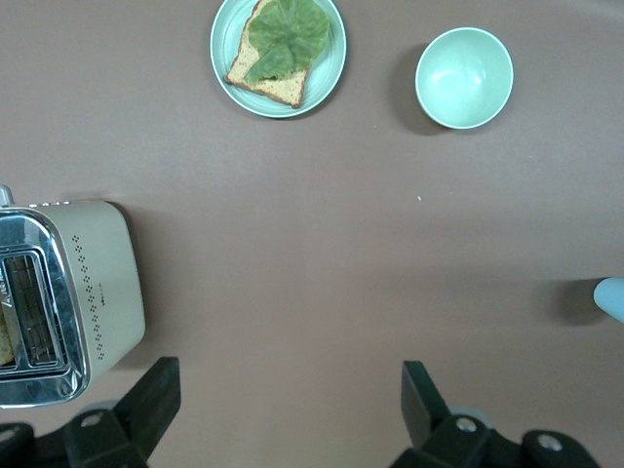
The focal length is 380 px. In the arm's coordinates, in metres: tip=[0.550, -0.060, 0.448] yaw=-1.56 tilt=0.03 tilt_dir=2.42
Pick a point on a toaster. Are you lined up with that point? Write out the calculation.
Toaster: pixel (72, 317)
Going straight down, the gripper lands at: (315, 245)
Gap right in the image ≈ -0.293 m
Gap up in the image ≈ -0.060 m
Image right, in the arm's axes = (cos(yaw), sin(yaw)) = (cos(-1.56), sin(-1.56)) = (0.011, -1.000)
Image up, in the arm's axes = (-sin(yaw), cos(yaw)) = (1.000, 0.011)
Move = gap right * image right + gap up * image up = -0.293 * (0.011, -1.000) + (-0.060) * (1.000, 0.011) = (-0.063, 0.292) m
New position = tip + move = (0.550, -0.060) + (-0.063, 0.292) = (0.487, 0.232) m
Length of the move = sqrt((-0.063)^2 + 0.292^2) = 0.299 m
Lined up (within 0.02 m)? 0.299 >= 0.02, so no
